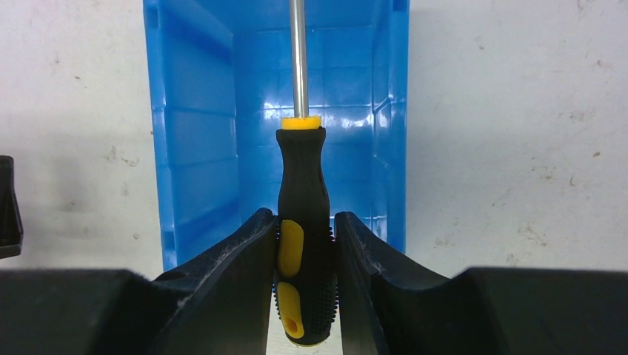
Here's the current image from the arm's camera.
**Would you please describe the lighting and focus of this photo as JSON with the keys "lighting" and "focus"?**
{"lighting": "bright", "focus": "mostly clear"}

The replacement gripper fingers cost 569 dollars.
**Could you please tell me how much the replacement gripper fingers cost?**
569 dollars

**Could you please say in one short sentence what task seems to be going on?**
A gripper seems to be picking up a screwdriver from a blue bin or placing it there.

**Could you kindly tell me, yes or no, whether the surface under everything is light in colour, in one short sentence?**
Yes, the surface is a light, whitish colour with some dark marks.

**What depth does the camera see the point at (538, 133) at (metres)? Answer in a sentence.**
The camera sees the point at (538, 133) at a depth of 0.271m.

